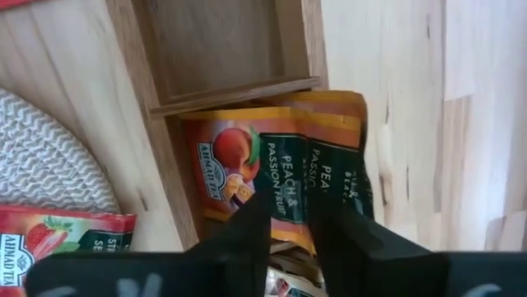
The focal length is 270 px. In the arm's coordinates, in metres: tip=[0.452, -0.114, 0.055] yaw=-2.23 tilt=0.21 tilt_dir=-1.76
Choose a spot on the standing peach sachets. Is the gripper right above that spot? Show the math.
Standing peach sachets: at (290, 178)
Where the gripper would land: (287, 190)
Error right in the picture ≈ 0.001 m
Error up in the picture ≈ 0.005 m
Picture right, in the arm's axes = (cos(yaw), sin(yaw)) = (cos(-2.23), sin(-2.23)) = (-0.612, -0.790)
Picture up, in the arm's axes = (-sin(yaw), cos(yaw)) = (0.790, -0.612)
Move = error right * picture right + error up * picture up = 0.001 * (-0.612, -0.790) + 0.005 * (0.790, -0.612) = (0.003, -0.004) m
Goal = tip + move = (0.452, -0.114) + (0.003, -0.004) = (0.455, -0.118) m
Length of the move = sqrt(0.003^2 + (-0.004)^2) = 0.005 m
Lined up (within 0.02 m)? 0.005 < 0.02, so yes
